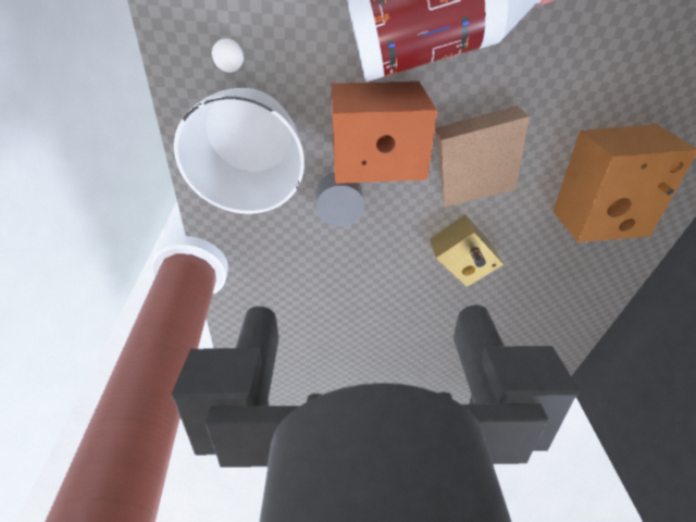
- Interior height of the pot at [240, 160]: 0.059 metres
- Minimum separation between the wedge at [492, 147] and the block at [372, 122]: 0.021 metres
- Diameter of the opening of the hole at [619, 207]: 0.024 metres
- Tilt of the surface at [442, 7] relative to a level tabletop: 18°
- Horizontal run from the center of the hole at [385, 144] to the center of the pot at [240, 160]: 0.129 metres
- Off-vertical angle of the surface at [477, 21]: 80°
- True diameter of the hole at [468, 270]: 0.017 metres
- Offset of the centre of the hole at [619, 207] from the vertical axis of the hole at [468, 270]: 0.168 metres
